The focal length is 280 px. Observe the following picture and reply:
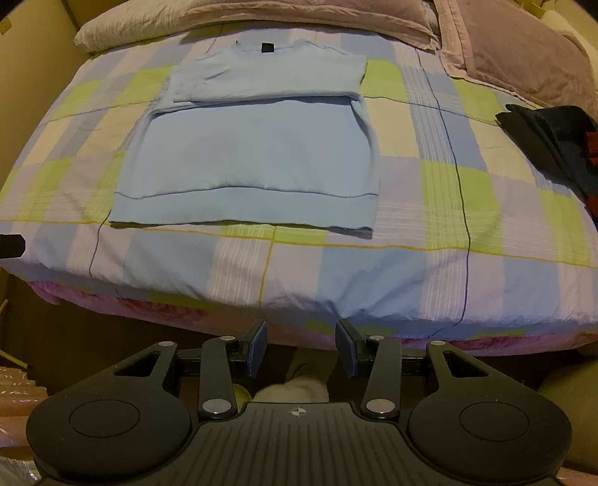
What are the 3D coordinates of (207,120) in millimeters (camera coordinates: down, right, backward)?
(-264, -160, -466)

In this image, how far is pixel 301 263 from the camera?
0.366 meters

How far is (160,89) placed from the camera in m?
0.534

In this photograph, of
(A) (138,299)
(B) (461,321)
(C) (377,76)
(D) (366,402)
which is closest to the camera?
(D) (366,402)

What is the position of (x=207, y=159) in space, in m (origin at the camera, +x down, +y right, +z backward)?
(-0.165, -0.138, -0.427)

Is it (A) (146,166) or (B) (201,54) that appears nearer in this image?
(A) (146,166)

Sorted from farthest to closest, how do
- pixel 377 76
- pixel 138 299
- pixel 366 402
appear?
1. pixel 377 76
2. pixel 138 299
3. pixel 366 402

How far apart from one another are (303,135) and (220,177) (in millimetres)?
156

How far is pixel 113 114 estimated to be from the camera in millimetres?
515

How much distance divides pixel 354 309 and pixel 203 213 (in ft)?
0.829

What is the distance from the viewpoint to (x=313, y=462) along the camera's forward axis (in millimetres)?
42

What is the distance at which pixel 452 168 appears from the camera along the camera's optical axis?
0.404 meters

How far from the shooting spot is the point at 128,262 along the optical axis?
0.382 meters

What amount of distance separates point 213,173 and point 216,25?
65.2cm

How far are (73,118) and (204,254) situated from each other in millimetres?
646

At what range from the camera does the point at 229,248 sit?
37.8 cm

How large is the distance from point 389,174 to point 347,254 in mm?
153

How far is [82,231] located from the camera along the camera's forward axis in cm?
39.8

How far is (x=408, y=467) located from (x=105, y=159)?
63.4cm

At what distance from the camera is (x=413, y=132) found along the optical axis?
437mm

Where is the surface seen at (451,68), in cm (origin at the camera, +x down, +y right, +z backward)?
(-50.4, 42.4, -51.2)

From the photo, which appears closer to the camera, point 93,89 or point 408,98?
point 408,98

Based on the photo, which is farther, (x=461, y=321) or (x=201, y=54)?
(x=201, y=54)
